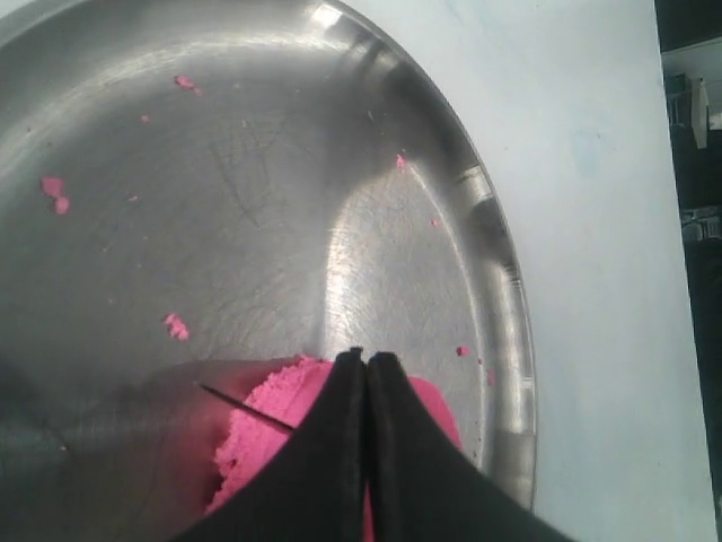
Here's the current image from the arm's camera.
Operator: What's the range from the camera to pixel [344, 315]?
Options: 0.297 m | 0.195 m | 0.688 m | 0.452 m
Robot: 0.195 m
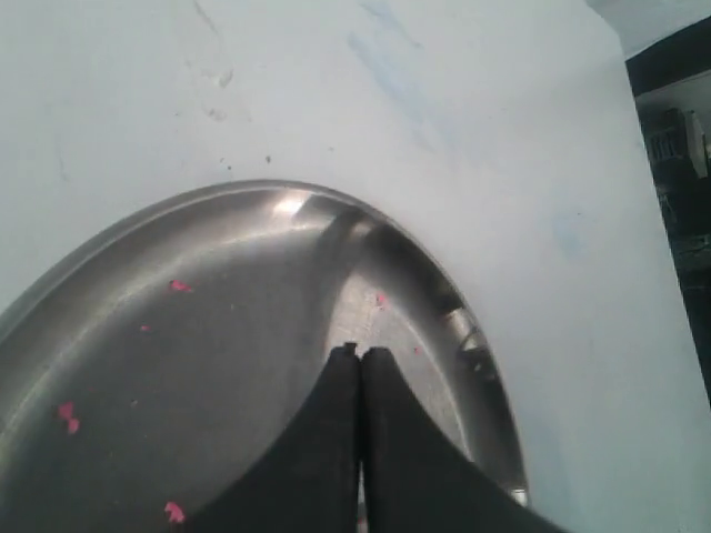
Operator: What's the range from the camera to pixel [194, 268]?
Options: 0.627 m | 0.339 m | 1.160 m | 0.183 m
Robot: 0.183 m
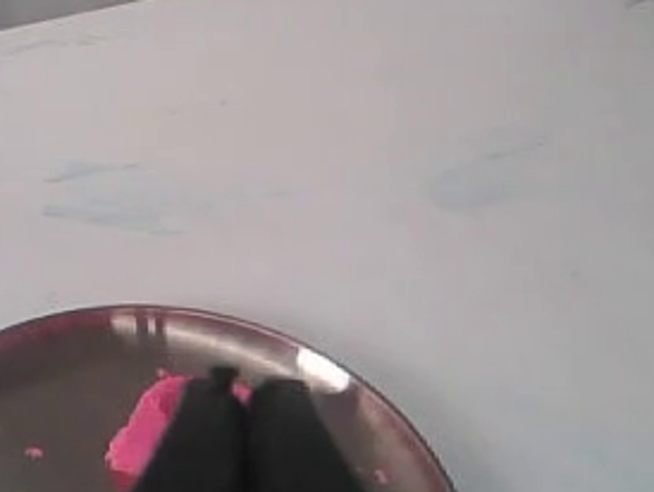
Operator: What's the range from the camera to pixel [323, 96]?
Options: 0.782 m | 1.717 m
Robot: 0.782 m
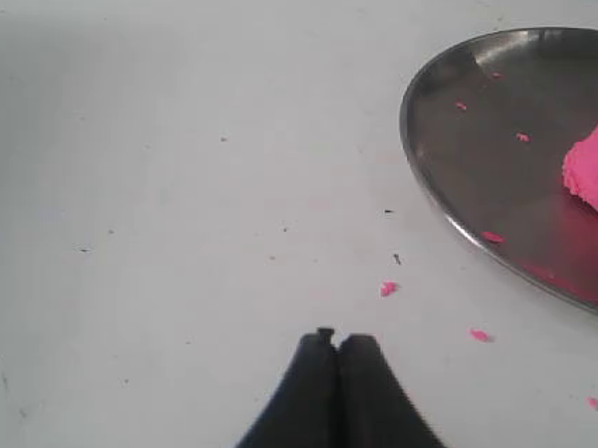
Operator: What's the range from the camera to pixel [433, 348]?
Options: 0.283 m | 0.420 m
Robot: 0.283 m
